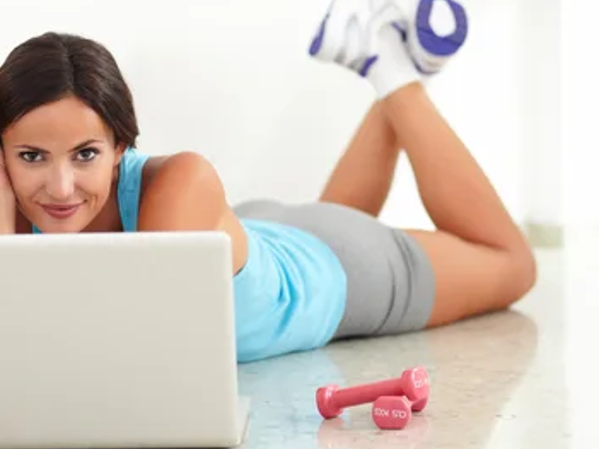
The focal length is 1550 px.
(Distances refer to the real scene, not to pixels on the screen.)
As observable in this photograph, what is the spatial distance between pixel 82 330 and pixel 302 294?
2.41 ft

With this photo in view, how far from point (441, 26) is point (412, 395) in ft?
3.55

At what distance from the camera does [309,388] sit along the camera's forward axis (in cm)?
238

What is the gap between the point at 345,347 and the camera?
2.72 metres

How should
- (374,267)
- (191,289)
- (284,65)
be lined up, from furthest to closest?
(284,65)
(374,267)
(191,289)

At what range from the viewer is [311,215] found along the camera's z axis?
2.83 metres

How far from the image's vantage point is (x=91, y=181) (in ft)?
7.07

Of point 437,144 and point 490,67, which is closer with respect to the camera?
point 437,144

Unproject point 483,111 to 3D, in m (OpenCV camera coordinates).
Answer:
(0.45, -0.27, 3.78)

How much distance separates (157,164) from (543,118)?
174cm

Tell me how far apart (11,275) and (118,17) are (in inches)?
51.7

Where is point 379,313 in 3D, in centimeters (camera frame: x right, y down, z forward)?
(14, 16, 276)

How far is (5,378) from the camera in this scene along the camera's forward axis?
1942 millimetres

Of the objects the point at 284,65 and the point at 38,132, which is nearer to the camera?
the point at 38,132

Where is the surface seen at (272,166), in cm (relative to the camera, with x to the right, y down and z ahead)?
(-6, -13, 341)

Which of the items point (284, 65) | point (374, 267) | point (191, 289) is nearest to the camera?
point (191, 289)

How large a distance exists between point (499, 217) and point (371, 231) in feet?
1.01

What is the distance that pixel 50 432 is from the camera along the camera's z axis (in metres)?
1.98

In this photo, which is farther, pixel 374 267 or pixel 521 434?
pixel 374 267

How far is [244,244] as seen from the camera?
2.42 meters

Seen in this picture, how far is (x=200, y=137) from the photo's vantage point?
3266 millimetres

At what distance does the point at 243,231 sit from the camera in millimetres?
2437

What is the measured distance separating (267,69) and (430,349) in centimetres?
94
